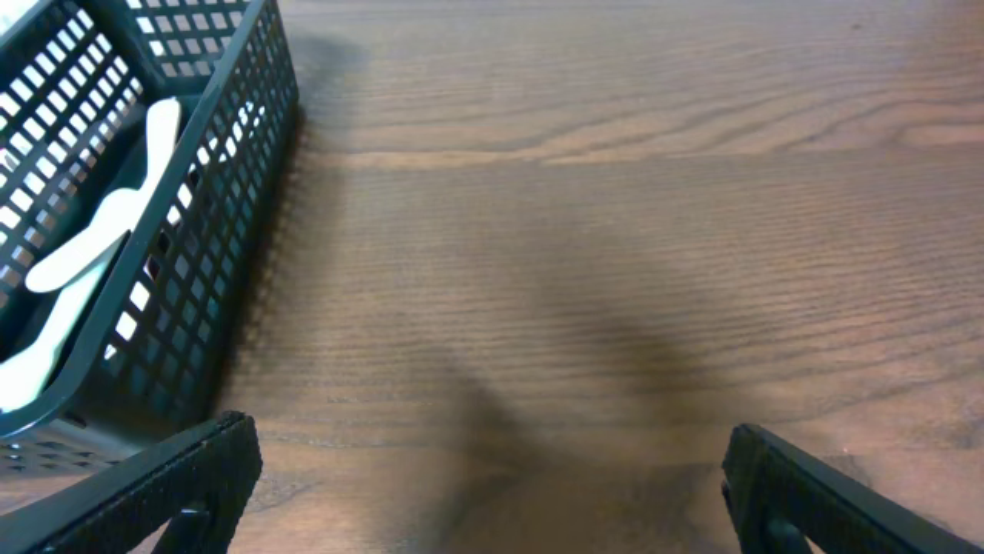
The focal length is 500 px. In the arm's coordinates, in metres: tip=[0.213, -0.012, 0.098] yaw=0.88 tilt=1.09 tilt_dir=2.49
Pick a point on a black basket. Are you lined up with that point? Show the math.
Black basket: pixel (100, 56)
Going straight down, the gripper lands: below the picture
Offset right in the picture ~ -0.249 m
Offset up in the picture ~ 0.264 m
Picture right, in the arm's axes = (cos(yaw), sin(yaw)) = (cos(0.88), sin(0.88)) = (0.637, 0.771)
Picture up, in the arm's axes = (-sin(yaw), cos(yaw)) = (-0.771, 0.637)
Move = offset right * picture right + offset up * picture up = -0.249 * (0.637, 0.771) + 0.264 * (-0.771, 0.637) = (-0.362, -0.024) m
New position = tip + move = (0.213, -0.012) + (-0.362, -0.024) = (-0.149, -0.036) m
Distance to move = sqrt((-0.362)**2 + (-0.024)**2) = 0.363 m
Lined up (within 0.02 m)? 0.363 >= 0.02, so no
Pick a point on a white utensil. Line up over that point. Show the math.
White utensil: pixel (66, 262)
Going straight down, the gripper lands: below the picture
Offset right in the picture ~ -0.225 m
Offset up in the picture ~ 0.128 m
Picture right, in the arm's axes = (cos(yaw), sin(yaw)) = (cos(0.88), sin(0.88)) = (0.637, 0.771)
Picture up, in the arm's axes = (-sin(yaw), cos(yaw)) = (-0.771, 0.637)
Move = offset right * picture right + offset up * picture up = -0.225 * (0.637, 0.771) + 0.128 * (-0.771, 0.637) = (-0.242, -0.092) m
New position = tip + move = (0.213, -0.012) + (-0.242, -0.092) = (-0.029, -0.104) m
Distance to move = sqrt((-0.242)**2 + (-0.092)**2) = 0.259 m
Lined up to begin with (within 0.02 m)? 0.259 >= 0.02, so no
